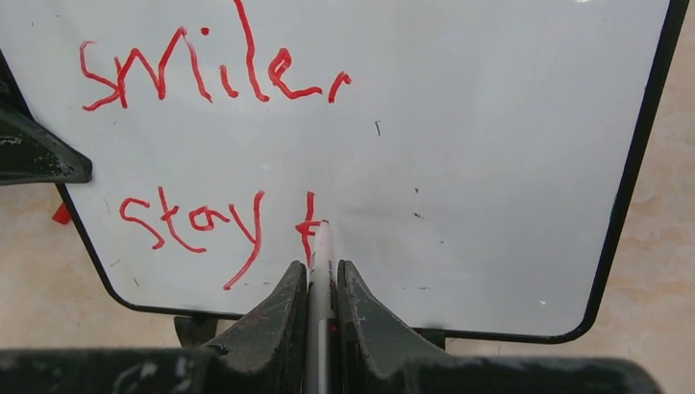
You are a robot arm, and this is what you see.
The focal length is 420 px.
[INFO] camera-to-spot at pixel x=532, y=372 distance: 33 mm
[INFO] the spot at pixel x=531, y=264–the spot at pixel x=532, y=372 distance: 194 mm
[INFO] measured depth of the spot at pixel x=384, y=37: 171 mm
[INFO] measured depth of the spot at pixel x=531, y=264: 210 mm
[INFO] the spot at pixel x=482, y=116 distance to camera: 180 mm
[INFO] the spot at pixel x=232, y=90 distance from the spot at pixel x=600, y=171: 168 mm
